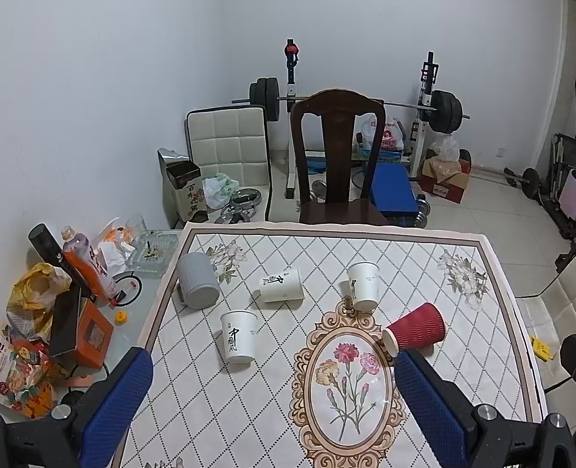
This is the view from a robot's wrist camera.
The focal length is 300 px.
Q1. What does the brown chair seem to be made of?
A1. Dark wood

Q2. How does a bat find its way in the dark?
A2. Many bats use echolocation, listening for echoes of their own calls.

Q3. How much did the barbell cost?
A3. Can't tell from the photo

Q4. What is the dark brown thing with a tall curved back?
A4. A chair

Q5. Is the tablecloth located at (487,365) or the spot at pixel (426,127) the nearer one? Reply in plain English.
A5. The tablecloth located at (487,365) is the nearer one.

